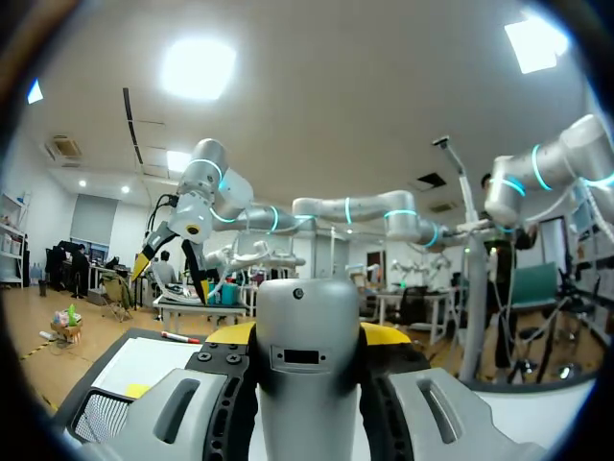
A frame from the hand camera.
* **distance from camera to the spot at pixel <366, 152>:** 248.4 centimeters
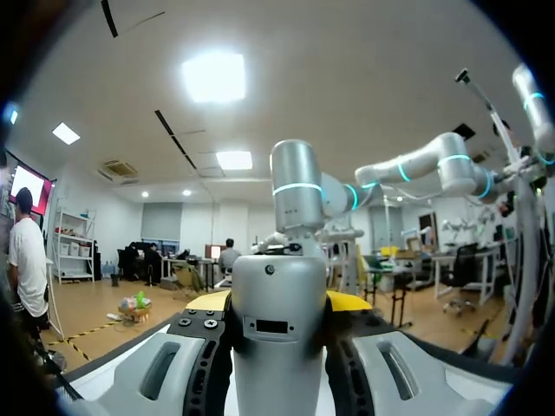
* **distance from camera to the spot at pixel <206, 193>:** 449.6 centimeters
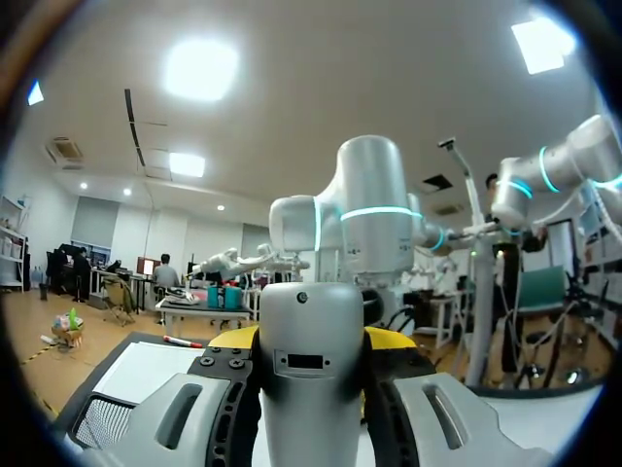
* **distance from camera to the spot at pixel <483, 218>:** 78.0 centimeters
